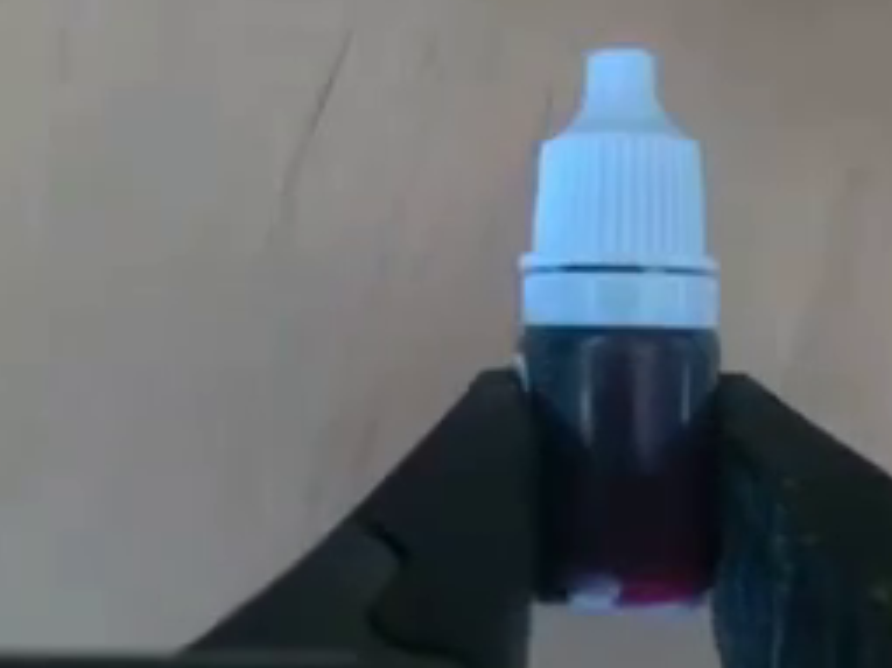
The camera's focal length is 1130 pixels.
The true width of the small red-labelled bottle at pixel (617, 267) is 1.7 cm.
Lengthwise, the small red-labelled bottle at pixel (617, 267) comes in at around 5.3 cm.
